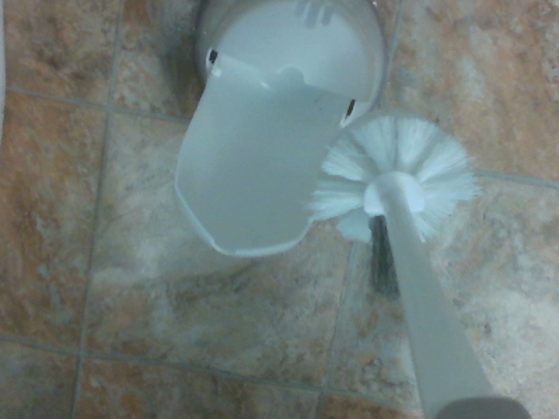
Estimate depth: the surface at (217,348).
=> 68.4 cm
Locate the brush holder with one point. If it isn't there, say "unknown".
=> (275,101)
